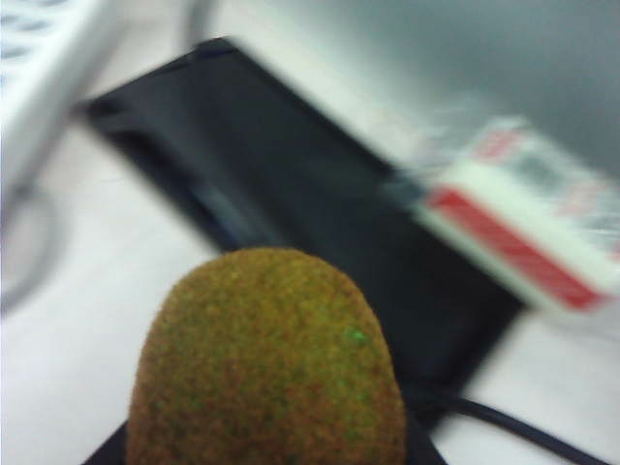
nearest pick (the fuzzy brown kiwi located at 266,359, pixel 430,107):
the fuzzy brown kiwi located at 266,359
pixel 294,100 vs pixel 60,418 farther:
pixel 294,100
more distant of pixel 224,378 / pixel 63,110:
pixel 63,110
